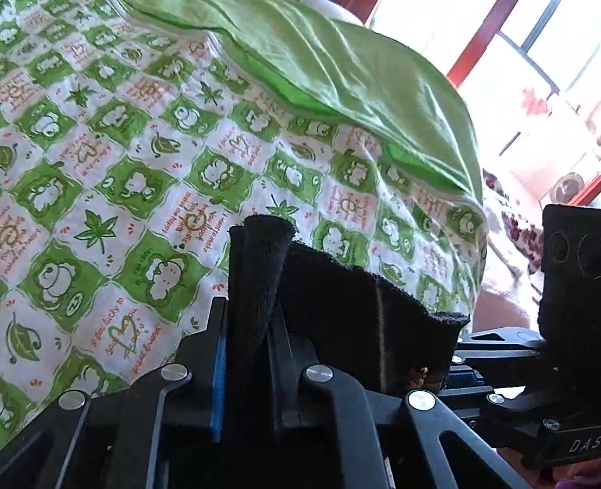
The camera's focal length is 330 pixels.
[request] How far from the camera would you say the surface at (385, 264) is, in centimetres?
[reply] 24.7
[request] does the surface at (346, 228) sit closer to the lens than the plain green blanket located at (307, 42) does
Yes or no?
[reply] yes
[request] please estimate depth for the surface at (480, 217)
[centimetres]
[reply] 33.3
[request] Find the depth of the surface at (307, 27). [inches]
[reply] 17.4
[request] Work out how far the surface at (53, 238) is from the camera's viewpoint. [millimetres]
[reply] 157
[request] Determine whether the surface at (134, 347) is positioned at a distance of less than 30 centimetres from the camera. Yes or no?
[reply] yes
